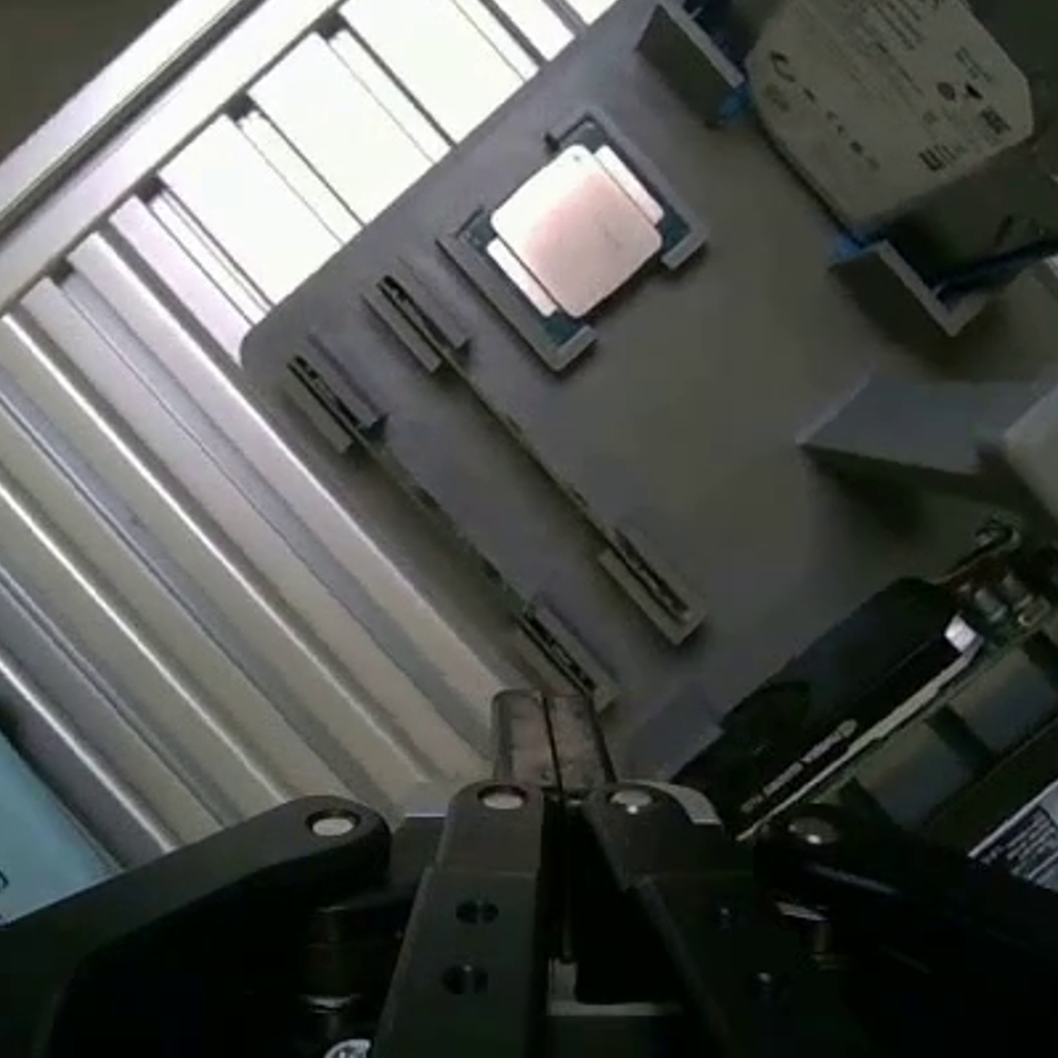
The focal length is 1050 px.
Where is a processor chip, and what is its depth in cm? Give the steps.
Pixel: (576, 229)
Opposite edges: (516, 284), (638, 178)
Size in pixels = √((638 − 516)² + (284 − 178)²) = 162 px
True size ≈ 4.9 cm
Depth = focal length × true size / size in pixels = 1050 × 4.9 / 162 = 31.8 cm
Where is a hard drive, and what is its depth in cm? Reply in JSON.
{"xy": [995, 64], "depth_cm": 21.3}
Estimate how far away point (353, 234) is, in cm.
33.6
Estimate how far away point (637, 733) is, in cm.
33.4
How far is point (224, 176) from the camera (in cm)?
34.1
